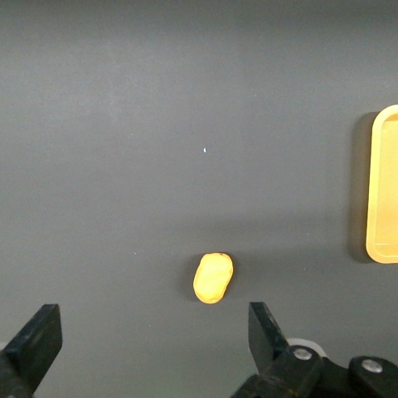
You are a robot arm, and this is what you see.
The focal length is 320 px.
depth reading for the surface at column 148, row 100 (metres): 0.534
distance camera to the potato at column 212, row 277 (metres): 0.541
estimated 3D distance, the surface at column 202, row 256 to the potato at column 212, row 277 (metres): 0.055
the surface at column 148, row 100 to the surface at column 348, row 170 straight line (metres): 0.362
the surface at column 397, row 206 depth estimate (metres): 0.581
distance between the surface at column 295, row 321 and the surface at column 173, row 305 (metres): 0.234
